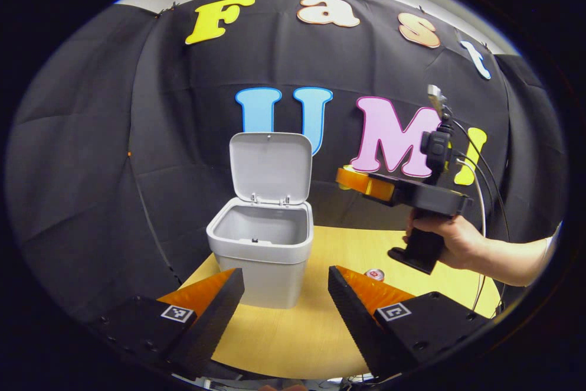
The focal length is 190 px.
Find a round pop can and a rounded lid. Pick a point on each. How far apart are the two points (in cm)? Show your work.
Round pop can: at (376, 273), depth: about 42.7 cm
Rounded lid: at (271, 155), depth: about 43.0 cm
Gap in the image plane: about 45.6 cm
Depth gap = 43.0 - 42.7 = 0.3 cm
Total distance = sqrt(gap in the image plane^2 + depth gap^2) = sqrt(45.6^2 + 0.3^2) = 45.6 cm
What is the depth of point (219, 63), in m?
0.521
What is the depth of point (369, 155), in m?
0.628
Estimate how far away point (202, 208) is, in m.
0.867
